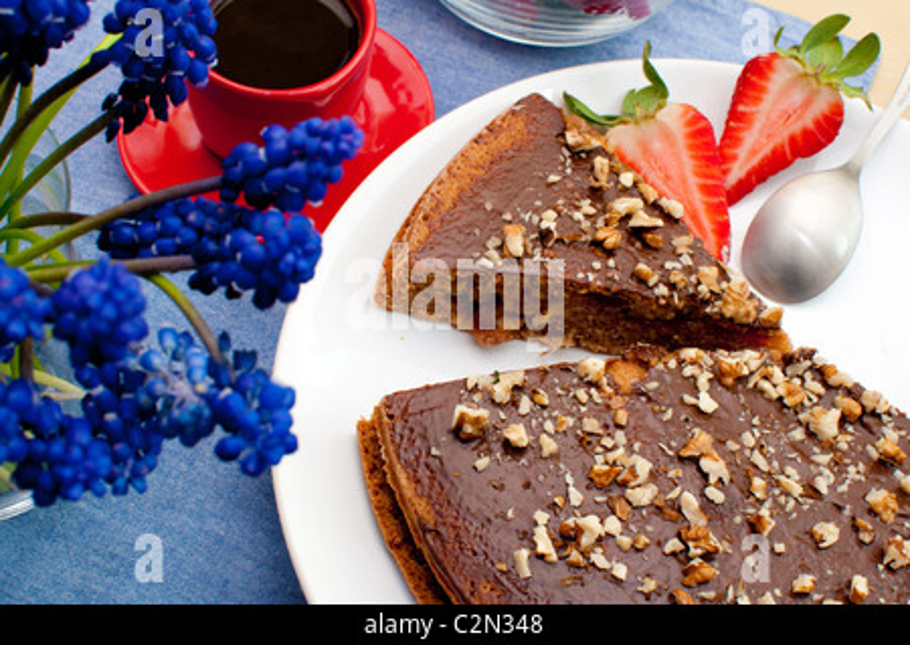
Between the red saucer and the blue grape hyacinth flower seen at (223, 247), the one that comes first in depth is the blue grape hyacinth flower.
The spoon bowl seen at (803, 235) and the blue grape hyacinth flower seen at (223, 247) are 21.4 cm apart.
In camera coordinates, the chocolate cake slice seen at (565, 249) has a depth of 42.0 cm.
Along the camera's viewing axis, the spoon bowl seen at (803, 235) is 43.9 cm out.
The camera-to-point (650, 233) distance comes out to 42.5 cm.
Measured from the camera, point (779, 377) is 41.4 cm away.
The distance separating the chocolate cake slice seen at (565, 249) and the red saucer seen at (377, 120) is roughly 7.9 cm.
